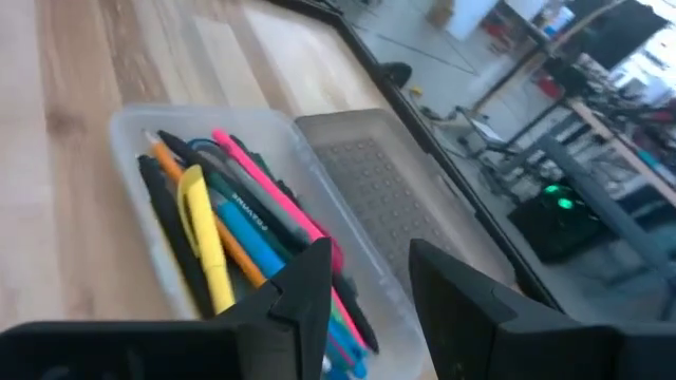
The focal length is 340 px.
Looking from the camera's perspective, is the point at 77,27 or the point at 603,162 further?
the point at 603,162

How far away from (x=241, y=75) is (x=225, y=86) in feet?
0.105

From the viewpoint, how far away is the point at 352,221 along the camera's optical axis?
259 millimetres

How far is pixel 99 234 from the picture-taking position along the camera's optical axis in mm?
185

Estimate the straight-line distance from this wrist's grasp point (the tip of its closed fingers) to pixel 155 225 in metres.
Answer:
0.127

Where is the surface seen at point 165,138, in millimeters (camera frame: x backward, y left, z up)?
(-215, 110, 34)

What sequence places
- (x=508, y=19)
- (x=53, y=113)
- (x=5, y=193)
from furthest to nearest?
(x=508, y=19), (x=53, y=113), (x=5, y=193)

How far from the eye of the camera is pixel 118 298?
172 mm

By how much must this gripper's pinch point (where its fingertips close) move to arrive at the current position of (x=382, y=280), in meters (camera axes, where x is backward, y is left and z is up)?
(-0.122, -0.018, -0.041)

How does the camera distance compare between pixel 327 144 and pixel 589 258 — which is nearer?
pixel 327 144

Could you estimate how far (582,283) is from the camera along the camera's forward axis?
99.33 inches

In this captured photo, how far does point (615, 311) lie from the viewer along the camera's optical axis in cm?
250.2

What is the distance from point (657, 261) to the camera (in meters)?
2.247

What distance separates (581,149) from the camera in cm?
259.6

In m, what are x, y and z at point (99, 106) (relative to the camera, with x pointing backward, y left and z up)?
(-0.237, 0.167, 0.060)

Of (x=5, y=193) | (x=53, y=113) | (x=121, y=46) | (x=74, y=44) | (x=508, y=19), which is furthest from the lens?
(x=508, y=19)

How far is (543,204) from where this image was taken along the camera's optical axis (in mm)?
2439

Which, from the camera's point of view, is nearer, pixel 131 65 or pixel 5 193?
pixel 5 193

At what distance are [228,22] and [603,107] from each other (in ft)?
9.853

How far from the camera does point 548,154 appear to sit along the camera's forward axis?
261.0cm

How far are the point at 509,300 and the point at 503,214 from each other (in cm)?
279.2

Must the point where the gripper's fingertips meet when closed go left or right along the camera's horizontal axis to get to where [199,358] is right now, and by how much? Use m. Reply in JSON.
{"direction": "left", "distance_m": 0.025}

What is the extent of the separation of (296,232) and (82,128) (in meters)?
0.153

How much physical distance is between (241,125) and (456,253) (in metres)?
0.229

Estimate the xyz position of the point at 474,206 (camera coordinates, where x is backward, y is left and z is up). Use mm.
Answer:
(-435, -171, -18)

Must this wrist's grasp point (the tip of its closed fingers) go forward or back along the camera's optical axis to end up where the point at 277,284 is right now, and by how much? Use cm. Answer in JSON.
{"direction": "back", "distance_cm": 3.6}

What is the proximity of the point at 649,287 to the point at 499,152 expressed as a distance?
1.422 metres
